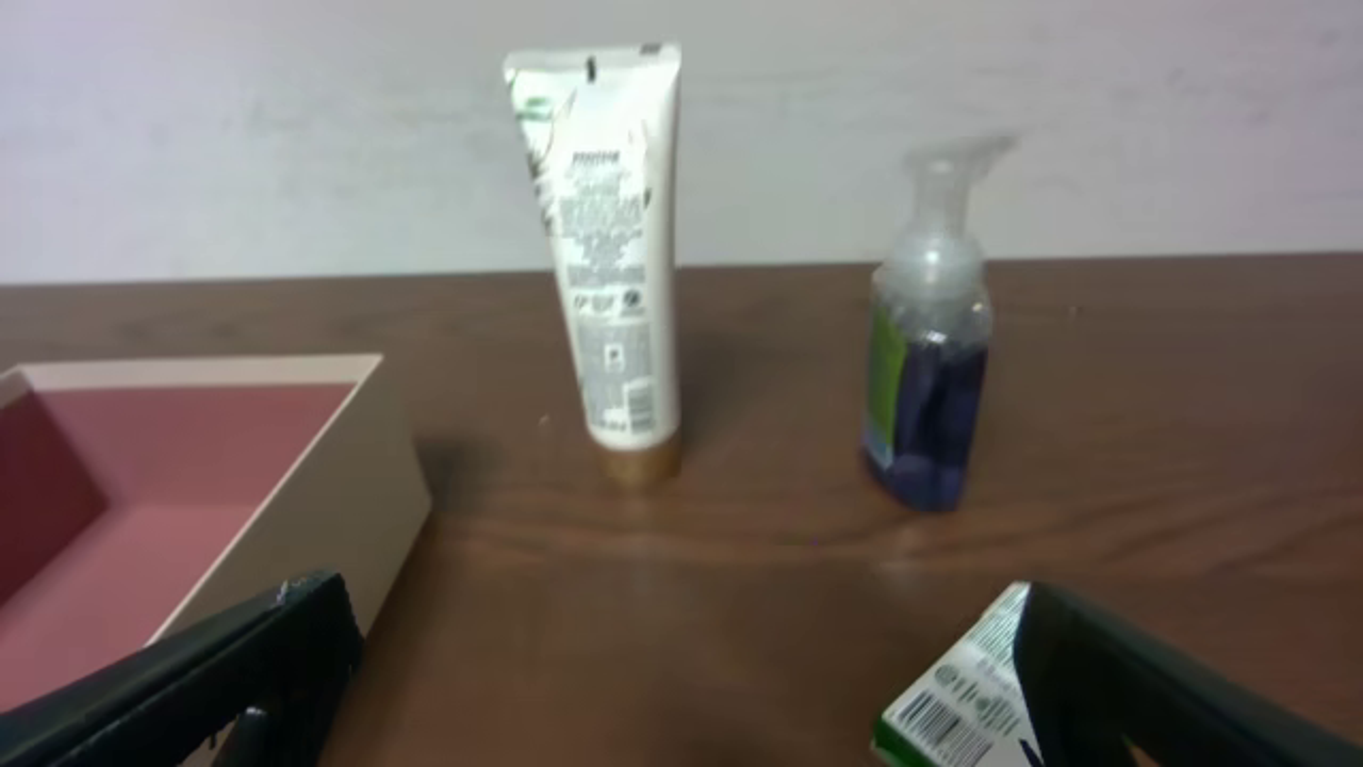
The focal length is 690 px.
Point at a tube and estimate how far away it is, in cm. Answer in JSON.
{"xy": [593, 96], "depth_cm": 28.3}
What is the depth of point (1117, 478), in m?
0.35
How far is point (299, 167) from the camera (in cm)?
60.0
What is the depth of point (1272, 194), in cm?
53.4
